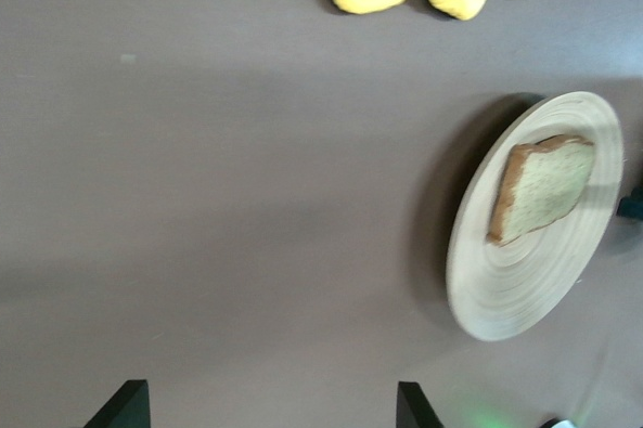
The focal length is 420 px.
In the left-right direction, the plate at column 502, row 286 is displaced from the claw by 26 cm right.
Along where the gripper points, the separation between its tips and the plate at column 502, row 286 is 36 cm.
